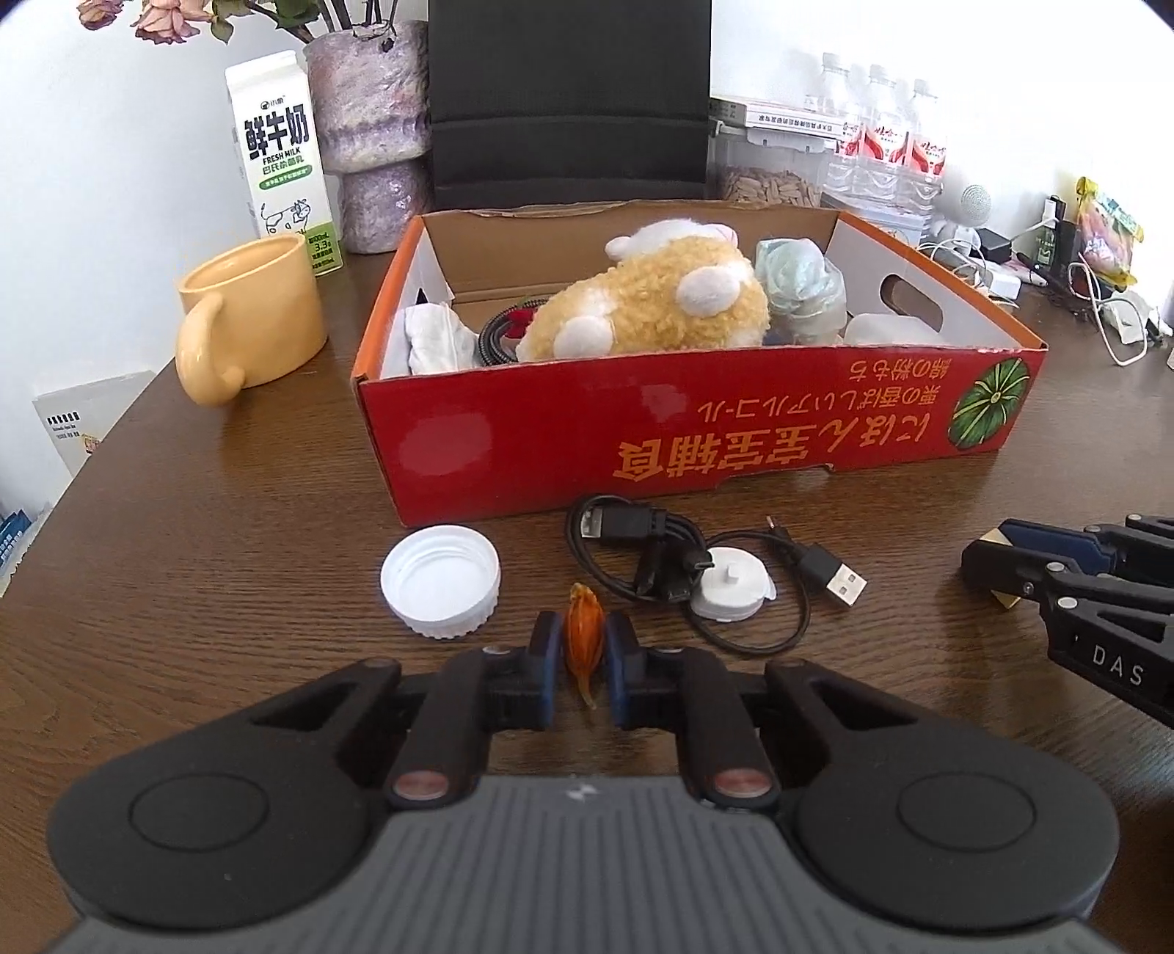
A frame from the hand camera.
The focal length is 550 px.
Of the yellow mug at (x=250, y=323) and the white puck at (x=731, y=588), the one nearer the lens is the white puck.
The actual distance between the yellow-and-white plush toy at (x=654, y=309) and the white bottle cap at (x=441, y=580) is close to 12.4 cm.
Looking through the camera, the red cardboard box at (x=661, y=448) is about 20.8 cm away.
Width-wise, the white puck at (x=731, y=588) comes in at 2.5 cm.
